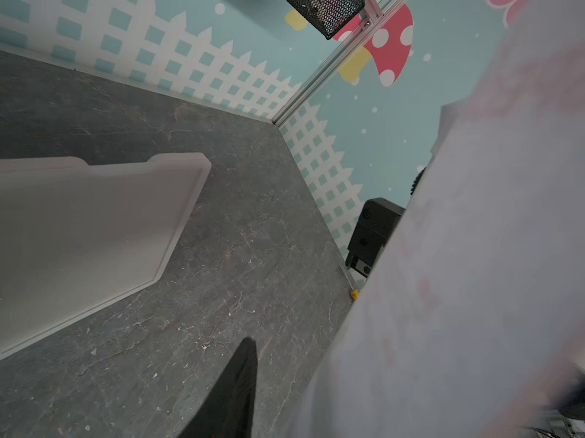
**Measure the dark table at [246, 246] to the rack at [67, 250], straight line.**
33.6 cm

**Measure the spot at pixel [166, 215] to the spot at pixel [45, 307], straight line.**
13.6 cm

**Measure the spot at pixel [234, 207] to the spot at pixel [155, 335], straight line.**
28.8 cm

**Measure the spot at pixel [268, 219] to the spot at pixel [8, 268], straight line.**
46.7 cm

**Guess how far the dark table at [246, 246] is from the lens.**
53.6 cm

